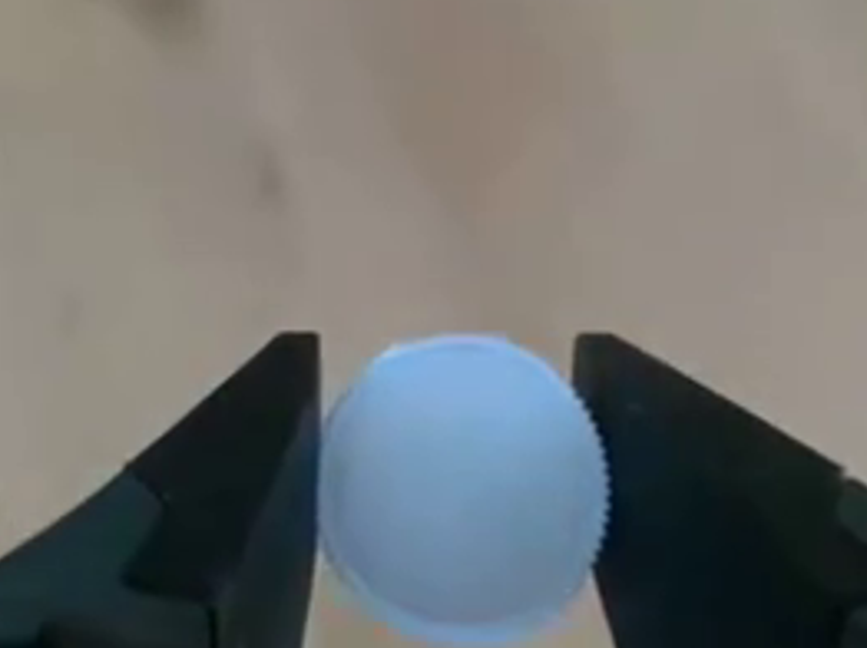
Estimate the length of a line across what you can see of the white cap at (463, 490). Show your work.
Physical span ≈ 2.6 cm
Edge pixels: (463, 335), (463, 643)
Apparent span = 643 - 335 = 308 px
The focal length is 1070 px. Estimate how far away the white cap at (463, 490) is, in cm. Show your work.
Depth = focal length · physical span / apparent span = 1070 · 2.6 / 308 = 9.0 cm
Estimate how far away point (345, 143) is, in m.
0.38
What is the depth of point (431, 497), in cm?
9.0
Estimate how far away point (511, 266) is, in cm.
34.9
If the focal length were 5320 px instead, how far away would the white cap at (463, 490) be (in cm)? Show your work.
Depth = focal length · physical span / apparent span = 5320 · 2.6 / 308 = 44.9 cm
